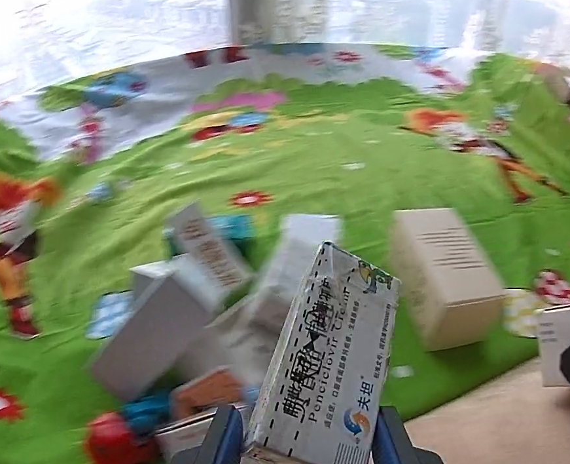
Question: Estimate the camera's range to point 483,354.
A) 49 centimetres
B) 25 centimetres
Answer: B

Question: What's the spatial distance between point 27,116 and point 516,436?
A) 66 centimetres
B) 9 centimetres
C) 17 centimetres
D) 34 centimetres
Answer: A

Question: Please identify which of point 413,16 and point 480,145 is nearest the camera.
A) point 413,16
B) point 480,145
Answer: B

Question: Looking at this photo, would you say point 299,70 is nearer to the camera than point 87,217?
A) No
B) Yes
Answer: A

